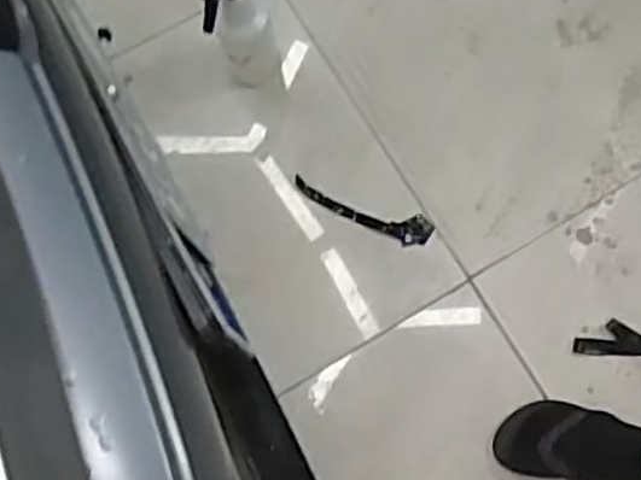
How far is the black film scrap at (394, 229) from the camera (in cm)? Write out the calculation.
Opposite edges: (295, 186), (434, 230)
Physical size ≈ 22.5 cm
Apparent size = √((434 - 295)² + (230 - 186)²) = 146 px
Focal length ≈ 850 px
Depth = focal length · physical size / apparent size = 850 · 22.5 / 146 = 131.0 cm
